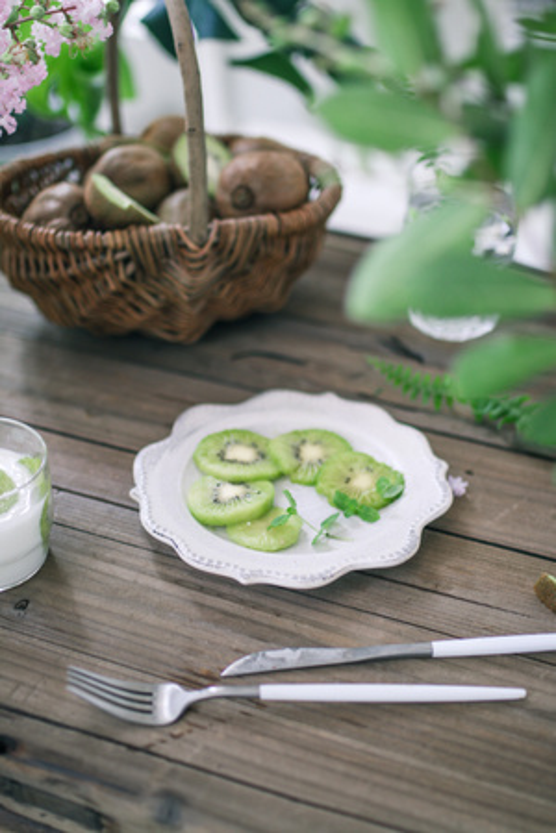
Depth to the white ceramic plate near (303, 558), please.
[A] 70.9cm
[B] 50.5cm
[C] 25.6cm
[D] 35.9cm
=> [A] 70.9cm
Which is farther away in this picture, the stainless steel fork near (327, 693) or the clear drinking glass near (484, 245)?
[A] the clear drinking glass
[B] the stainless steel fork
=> [A] the clear drinking glass
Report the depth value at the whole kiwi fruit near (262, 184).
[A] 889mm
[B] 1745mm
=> [A] 889mm
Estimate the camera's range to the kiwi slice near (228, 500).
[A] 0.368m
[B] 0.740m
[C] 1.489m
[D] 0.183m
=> [B] 0.740m
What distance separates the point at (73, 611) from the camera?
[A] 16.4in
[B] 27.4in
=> [B] 27.4in
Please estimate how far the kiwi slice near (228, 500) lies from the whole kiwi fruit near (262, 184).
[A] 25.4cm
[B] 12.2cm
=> [A] 25.4cm
